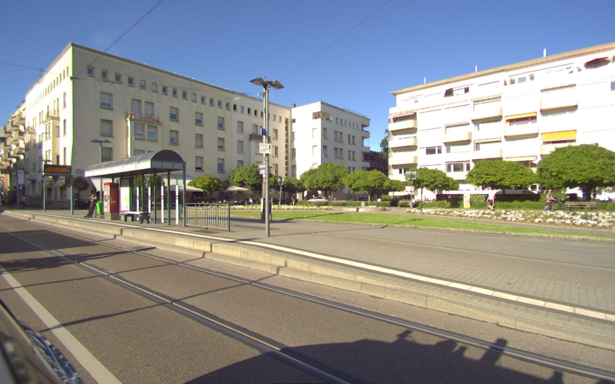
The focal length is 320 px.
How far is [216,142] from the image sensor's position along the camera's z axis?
50763mm

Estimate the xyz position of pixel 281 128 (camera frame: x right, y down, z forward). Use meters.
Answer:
(-4.12, -11.81, 62.00)

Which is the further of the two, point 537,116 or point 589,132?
point 537,116

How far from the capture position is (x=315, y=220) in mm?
18910

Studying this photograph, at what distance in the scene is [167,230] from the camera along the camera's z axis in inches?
452

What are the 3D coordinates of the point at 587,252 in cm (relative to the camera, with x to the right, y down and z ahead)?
(736, 155, 826)

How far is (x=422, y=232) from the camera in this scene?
1344 centimetres

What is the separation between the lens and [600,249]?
29.3ft

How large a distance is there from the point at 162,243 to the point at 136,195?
7.47 meters

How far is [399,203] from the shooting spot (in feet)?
145

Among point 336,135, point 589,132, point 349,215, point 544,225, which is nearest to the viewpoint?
point 544,225

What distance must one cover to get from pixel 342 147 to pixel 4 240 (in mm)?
57027

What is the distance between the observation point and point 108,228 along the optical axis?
40.8ft

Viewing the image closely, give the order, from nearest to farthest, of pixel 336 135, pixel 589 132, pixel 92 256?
pixel 92 256, pixel 589 132, pixel 336 135

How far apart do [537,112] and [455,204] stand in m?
15.5

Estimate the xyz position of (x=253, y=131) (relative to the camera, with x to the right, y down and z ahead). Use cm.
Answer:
(-872, -1044, 5712)

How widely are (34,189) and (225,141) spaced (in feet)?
100

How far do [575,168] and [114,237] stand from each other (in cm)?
3104

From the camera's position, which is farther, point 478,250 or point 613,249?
point 613,249

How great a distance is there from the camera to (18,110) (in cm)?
6690

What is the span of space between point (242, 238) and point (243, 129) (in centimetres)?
4784

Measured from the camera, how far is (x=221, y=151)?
51250mm

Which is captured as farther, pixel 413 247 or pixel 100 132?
pixel 100 132
